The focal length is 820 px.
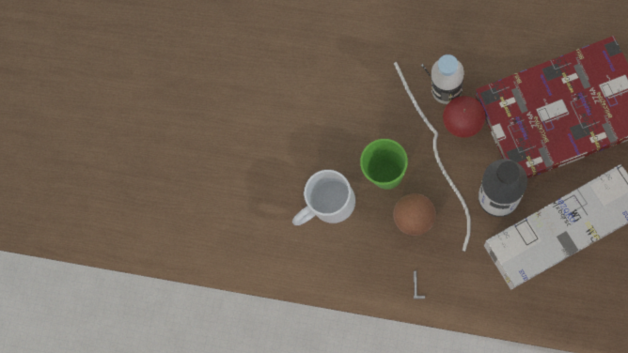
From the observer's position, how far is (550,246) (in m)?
1.21

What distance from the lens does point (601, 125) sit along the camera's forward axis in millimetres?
1274

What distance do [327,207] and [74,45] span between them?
557 mm

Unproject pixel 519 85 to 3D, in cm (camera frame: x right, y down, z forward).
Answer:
(33.1, -14.6, 130.7)

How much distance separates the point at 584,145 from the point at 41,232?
2.999 feet

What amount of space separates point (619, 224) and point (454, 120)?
291 millimetres

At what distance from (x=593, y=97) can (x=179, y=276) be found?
73.2 cm

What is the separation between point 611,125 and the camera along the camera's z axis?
50.07 inches

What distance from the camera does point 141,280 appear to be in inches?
86.59

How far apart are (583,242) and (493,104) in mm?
260

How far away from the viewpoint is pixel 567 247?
47.64 inches

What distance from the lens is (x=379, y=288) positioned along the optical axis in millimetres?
1306

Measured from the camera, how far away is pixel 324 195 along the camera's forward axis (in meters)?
1.35

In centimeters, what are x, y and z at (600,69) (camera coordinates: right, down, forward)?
(45.7, -17.0, 129.2)

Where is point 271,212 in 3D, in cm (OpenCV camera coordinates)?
(-7.1, 6.0, 135.8)

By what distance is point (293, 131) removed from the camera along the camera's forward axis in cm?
138.1

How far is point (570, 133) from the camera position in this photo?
4.195 feet
